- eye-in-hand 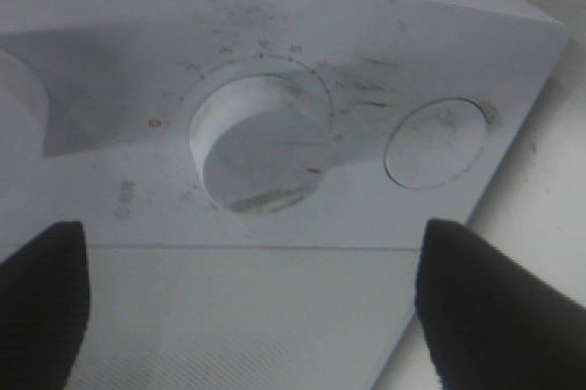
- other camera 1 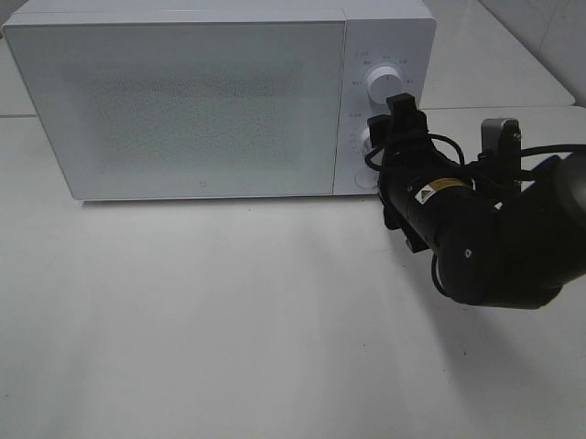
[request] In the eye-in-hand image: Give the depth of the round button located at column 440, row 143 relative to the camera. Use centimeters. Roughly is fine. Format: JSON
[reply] {"value_cm": 19}
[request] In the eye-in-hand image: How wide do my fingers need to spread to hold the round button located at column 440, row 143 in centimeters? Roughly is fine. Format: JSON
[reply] {"value_cm": 4}
